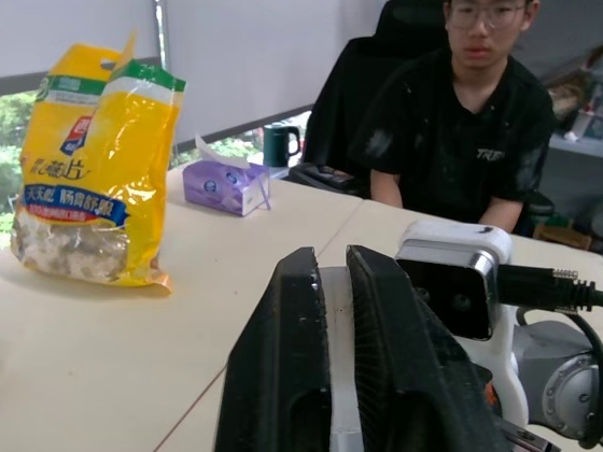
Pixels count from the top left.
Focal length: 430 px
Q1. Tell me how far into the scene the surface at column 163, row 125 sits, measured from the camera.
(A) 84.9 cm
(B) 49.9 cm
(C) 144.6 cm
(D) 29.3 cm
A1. (B)

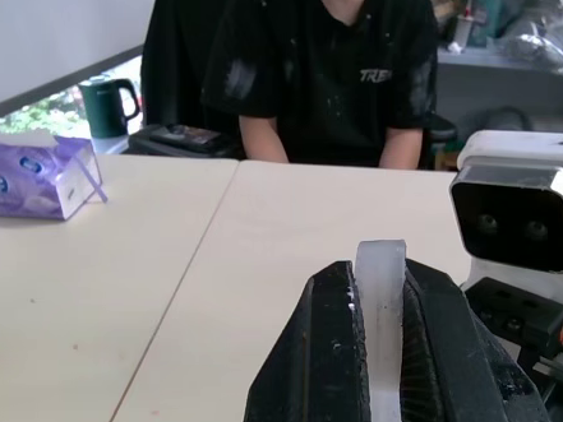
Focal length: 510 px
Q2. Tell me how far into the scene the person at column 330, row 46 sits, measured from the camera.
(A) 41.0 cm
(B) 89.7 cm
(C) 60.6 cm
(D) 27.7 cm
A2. (B)

